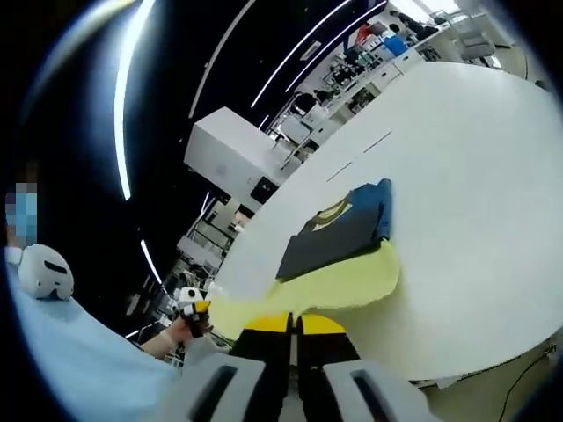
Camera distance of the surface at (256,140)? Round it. 122 in.
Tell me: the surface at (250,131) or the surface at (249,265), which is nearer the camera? The surface at (249,265).
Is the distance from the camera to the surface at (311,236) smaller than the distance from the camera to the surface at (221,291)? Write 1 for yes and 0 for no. 1
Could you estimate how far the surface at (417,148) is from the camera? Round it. 12 in.
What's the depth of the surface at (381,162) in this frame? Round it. 16 in.
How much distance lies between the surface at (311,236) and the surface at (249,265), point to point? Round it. 20 in.
